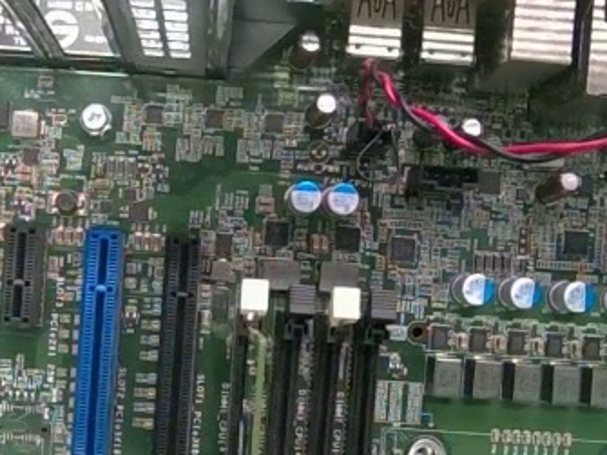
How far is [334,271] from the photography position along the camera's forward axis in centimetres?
18.8

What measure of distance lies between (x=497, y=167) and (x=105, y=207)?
0.342 feet

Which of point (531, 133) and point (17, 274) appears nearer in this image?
point (17, 274)

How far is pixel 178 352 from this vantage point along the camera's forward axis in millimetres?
181

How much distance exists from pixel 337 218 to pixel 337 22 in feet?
0.16

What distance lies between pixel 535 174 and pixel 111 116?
0.11m

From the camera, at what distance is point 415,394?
0.19 m

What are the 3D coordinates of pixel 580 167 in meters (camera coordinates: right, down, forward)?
(0.073, -0.015, 0.202)

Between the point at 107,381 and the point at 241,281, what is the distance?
1.66 inches

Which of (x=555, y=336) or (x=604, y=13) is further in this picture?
(x=555, y=336)

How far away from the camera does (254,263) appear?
0.19 m

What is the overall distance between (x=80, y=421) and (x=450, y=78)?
12.9cm

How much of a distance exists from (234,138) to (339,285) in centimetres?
4.7

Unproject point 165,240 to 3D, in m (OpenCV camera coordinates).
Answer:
(-0.036, 0.003, 0.182)

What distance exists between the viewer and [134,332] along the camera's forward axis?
0.598ft

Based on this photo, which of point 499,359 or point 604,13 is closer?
point 604,13

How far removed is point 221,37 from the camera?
0.16 meters

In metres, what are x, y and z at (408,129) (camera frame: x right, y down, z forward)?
(0.027, -0.025, 0.196)

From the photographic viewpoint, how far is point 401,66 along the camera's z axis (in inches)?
7.50

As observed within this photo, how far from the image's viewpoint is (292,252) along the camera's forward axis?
190 millimetres

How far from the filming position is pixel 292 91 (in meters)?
0.19
